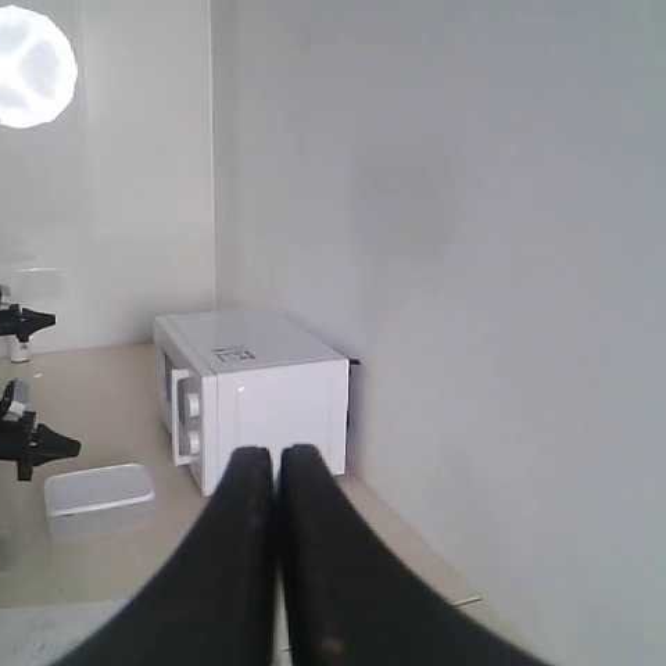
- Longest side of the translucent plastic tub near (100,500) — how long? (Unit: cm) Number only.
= 17.8
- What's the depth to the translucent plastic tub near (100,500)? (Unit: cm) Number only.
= 116.7
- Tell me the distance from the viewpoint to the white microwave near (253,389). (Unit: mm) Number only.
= 1236
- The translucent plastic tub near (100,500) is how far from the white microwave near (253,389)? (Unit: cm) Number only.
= 32.2
